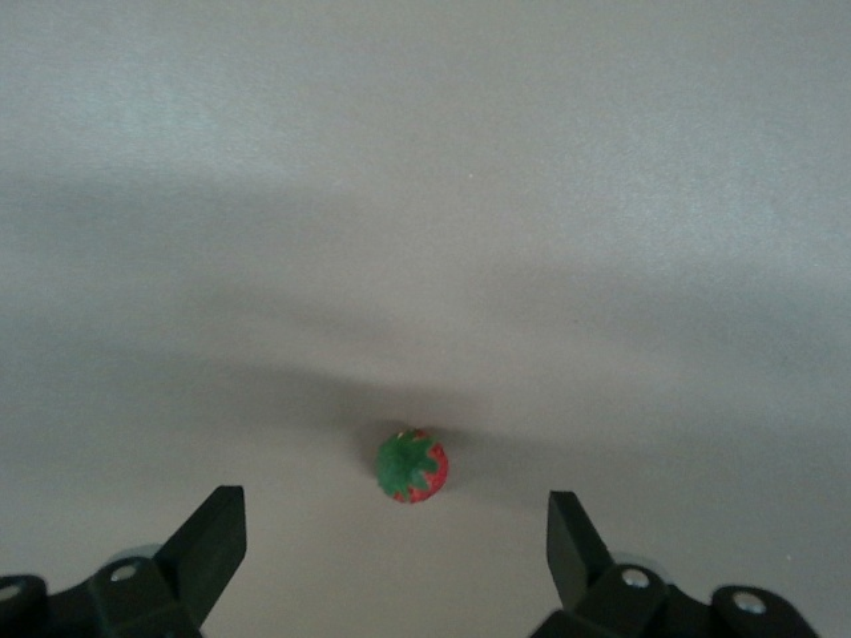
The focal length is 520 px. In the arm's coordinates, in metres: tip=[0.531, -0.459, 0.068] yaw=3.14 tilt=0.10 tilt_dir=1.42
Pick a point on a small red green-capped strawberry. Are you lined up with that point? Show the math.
Small red green-capped strawberry: at (412, 464)
Spot straight below the gripper: (406, 449)
Error right in the picture ≈ 0.002 m
Error up in the picture ≈ -0.005 m
Picture right, in the arm's axes = (cos(yaw), sin(yaw)) = (cos(3.14), sin(3.14)) = (-1.000, 0.002)
Picture up, in the arm's axes = (-sin(yaw), cos(yaw)) = (-0.002, -1.000)
Move = error right × picture right + error up × picture up = 0.002 × (-1.000, 0.002) + (-0.005) × (-0.002, -1.000) = (-0.002, 0.005) m
New position = tip + move = (0.531, -0.459) + (-0.002, 0.005) = (0.529, -0.454) m
Length of the move = √((-0.002)² + 0.005²) = 0.005 m
Lined up (within 0.02 m)? 0.005 < 0.02, so yes
